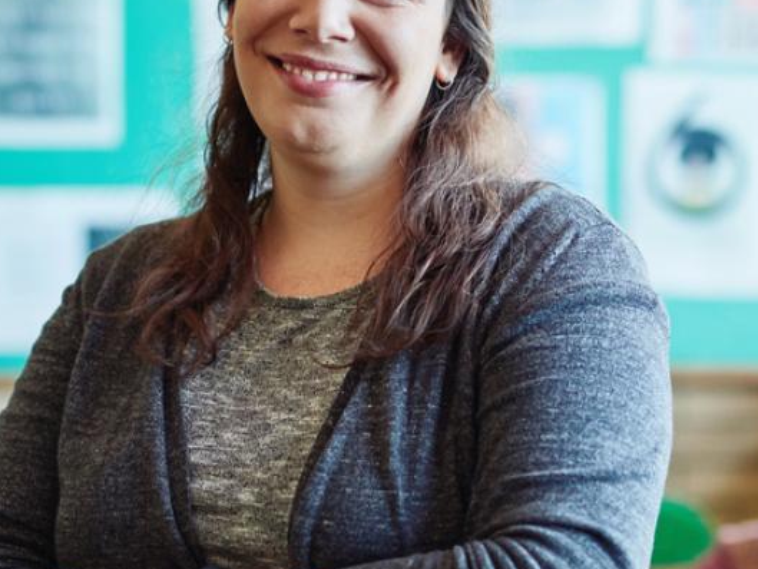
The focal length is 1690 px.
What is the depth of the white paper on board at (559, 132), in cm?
386.7
